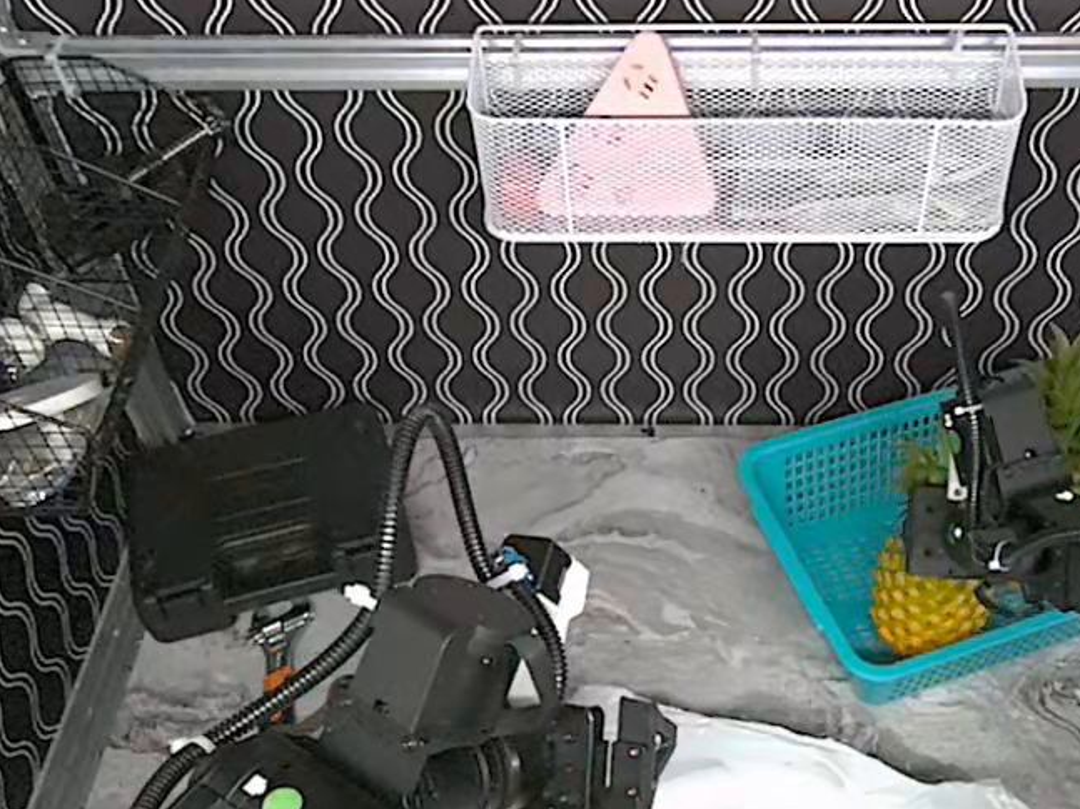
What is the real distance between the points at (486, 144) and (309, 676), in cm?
48.5
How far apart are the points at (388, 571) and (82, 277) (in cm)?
57.4
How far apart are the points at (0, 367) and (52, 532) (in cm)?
24.5
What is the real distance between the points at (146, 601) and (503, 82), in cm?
51.1
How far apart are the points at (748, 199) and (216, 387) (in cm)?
62.3
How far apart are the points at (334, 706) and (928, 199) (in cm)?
59.5
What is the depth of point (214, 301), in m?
1.16
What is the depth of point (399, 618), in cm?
52.6
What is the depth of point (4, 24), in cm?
93.3
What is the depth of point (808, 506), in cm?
113.0
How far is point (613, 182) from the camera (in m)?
0.91
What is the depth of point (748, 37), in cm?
95.2
